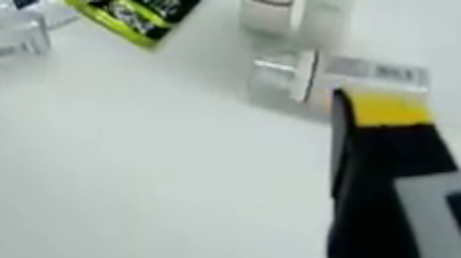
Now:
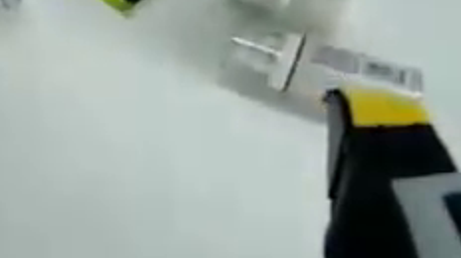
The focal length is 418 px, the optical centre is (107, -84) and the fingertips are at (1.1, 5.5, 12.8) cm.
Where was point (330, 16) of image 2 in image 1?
[335, 30]
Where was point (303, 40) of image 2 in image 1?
[316, 55]
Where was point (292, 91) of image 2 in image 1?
[311, 101]
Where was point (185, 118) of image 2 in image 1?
[218, 136]
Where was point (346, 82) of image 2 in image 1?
[353, 85]
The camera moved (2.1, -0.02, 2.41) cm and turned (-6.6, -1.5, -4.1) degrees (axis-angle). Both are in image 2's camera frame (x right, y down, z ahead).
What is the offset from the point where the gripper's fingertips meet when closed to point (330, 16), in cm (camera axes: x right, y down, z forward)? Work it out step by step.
Match in image 1: (335, 30)
Lens distortion: too large to triangulate
Estimated depth: about 21.3 cm
Right of the camera: about 13.0 cm
Down from the camera: about 5.9 cm
From the fingertips = (right, down, depth) - fingertips = (13.0, 5.9, 21.3) - (1.1, 5.5, 12.8) = (11.9, 0.4, 8.5) cm
Is that point where the fingertips would close? no
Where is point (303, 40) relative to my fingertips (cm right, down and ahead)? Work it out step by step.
Match in image 1: (316, 55)
Lens distortion: too large to triangulate
Estimated depth: about 20.6 cm
Right of the camera: about 10.8 cm
Down from the camera: about 6.9 cm
From the fingertips = (right, down, depth) - fingertips = (10.8, 6.9, 20.6) - (1.1, 5.5, 12.8) = (9.7, 1.4, 7.8) cm
Is that point where the fingertips would close? no
